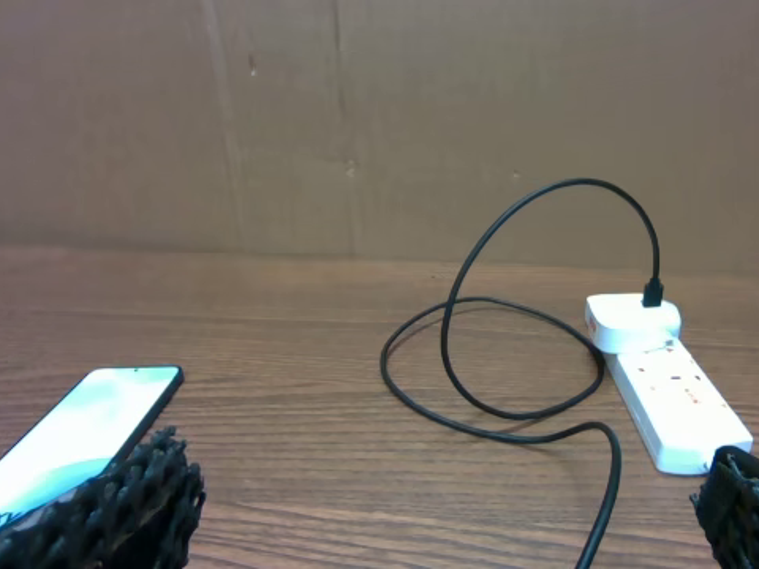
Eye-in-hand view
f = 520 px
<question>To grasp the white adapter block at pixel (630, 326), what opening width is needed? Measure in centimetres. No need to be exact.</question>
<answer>5 cm.</answer>
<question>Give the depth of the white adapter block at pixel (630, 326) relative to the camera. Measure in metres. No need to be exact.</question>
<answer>0.40 m.</answer>
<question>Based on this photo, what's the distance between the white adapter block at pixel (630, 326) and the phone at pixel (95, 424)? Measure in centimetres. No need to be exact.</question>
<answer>39 cm.</answer>
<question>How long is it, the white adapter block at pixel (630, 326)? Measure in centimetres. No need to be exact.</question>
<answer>7 cm.</answer>
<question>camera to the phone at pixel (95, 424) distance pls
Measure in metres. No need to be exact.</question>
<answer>0.35 m.</answer>
